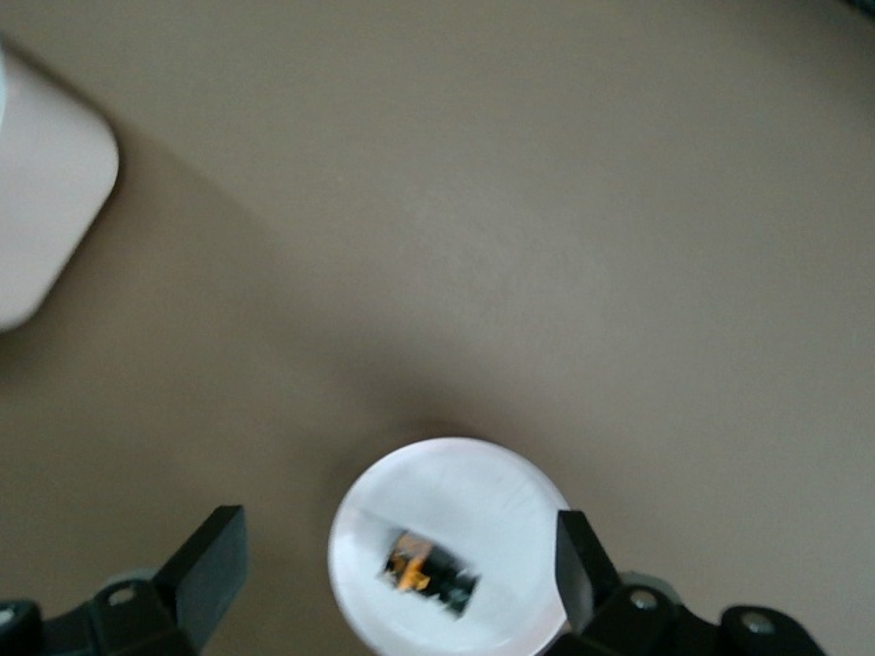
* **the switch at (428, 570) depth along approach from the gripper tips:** 199 millimeters.
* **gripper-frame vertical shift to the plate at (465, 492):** Down by 93 millimeters.
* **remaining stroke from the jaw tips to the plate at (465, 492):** 233 millimeters.
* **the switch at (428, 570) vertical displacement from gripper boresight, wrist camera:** Down by 136 millimeters.
